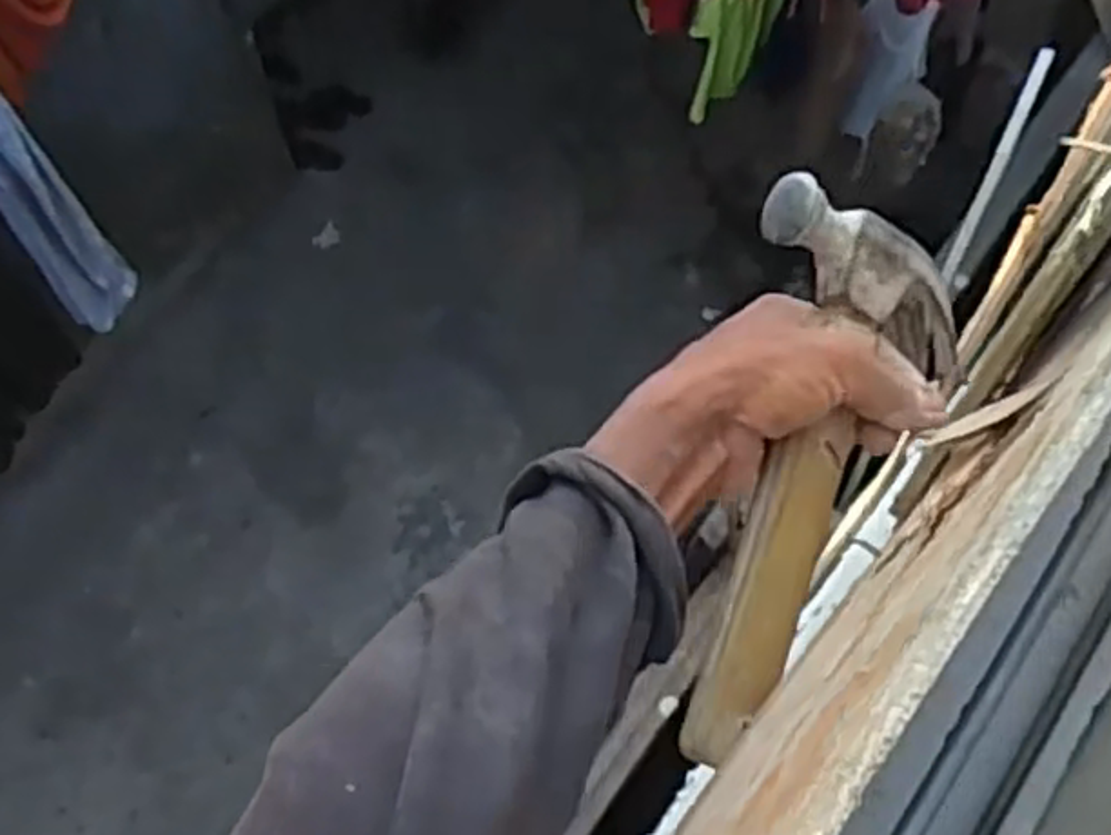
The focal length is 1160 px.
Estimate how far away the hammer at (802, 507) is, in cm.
51.4
